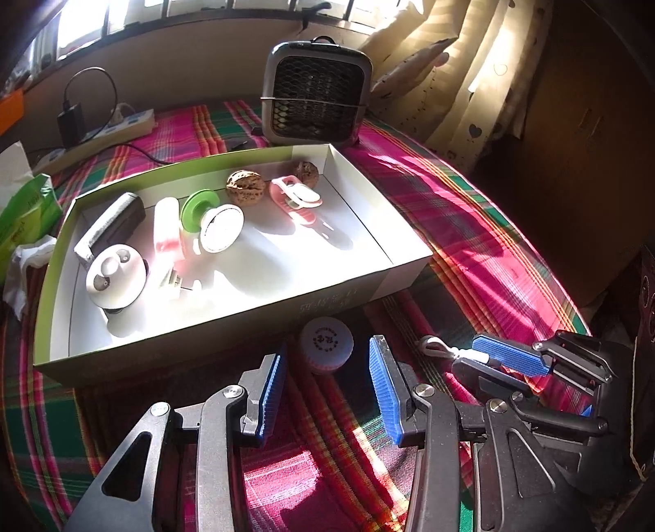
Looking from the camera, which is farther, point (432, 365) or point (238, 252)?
point (238, 252)

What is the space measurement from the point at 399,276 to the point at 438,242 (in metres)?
0.09

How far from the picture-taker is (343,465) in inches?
3.92

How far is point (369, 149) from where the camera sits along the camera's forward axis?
0.31 m

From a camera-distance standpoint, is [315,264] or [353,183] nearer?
[315,264]

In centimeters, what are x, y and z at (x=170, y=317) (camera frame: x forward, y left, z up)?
(12.5, 9.1, -2.2)

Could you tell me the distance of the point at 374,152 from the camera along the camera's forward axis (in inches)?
12.24

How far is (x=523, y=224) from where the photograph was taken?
2.334 ft

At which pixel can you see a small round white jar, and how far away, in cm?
(326, 344), 12.0 cm

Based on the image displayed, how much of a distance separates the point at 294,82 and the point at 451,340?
280 mm

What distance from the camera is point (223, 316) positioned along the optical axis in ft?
0.31

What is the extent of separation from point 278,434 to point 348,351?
0.179 ft

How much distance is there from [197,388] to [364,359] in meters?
0.09

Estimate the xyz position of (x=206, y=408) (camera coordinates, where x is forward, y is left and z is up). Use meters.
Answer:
(0.068, 0.039, -0.042)

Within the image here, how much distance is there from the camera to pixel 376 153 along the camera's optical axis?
1.018 feet

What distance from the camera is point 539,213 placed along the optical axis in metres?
0.64

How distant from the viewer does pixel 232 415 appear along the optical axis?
0.07m

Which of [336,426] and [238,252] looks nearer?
[336,426]
